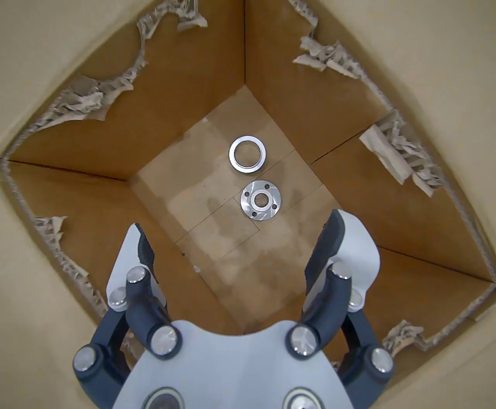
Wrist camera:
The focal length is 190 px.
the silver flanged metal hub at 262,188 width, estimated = 5.6 centimeters
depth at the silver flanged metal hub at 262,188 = 26.6 centimeters
